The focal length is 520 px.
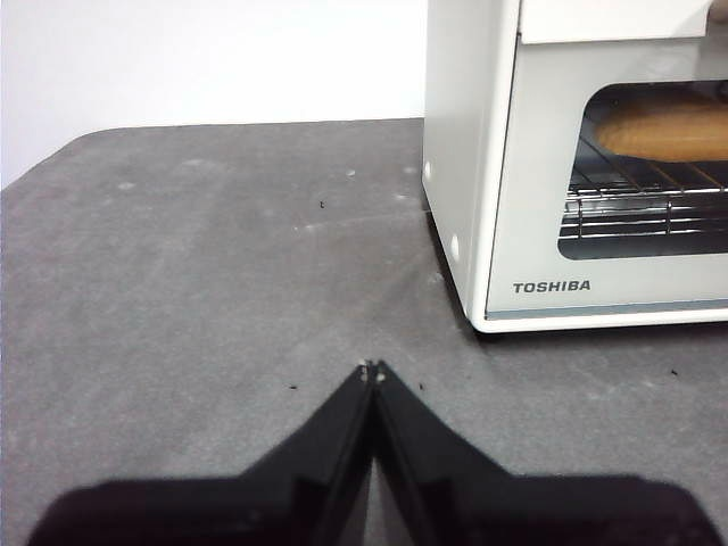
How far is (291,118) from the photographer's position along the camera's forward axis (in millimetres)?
711

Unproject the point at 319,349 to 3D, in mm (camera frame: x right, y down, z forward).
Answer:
(-32, 46, 312)

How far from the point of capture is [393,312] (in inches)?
13.45

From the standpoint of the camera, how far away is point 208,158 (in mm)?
596

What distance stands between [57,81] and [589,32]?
69.7 centimetres

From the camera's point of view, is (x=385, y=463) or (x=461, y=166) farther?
(x=461, y=166)

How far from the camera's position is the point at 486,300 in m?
0.278

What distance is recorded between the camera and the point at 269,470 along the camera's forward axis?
8.0 cm

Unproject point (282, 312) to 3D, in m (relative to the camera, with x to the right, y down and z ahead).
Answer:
(-0.060, 0.026, 0.345)

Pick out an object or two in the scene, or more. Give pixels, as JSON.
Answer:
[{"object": "corn", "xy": [666, 124]}]

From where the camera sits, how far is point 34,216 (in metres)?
0.480

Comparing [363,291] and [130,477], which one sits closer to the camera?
[130,477]

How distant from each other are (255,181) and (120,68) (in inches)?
11.63

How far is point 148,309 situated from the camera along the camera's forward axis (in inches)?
13.78

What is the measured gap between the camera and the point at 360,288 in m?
0.366

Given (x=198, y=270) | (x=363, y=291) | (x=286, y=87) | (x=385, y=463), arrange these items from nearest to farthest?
1. (x=385, y=463)
2. (x=363, y=291)
3. (x=198, y=270)
4. (x=286, y=87)

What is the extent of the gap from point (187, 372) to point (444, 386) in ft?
0.482

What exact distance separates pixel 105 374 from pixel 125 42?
0.521 meters
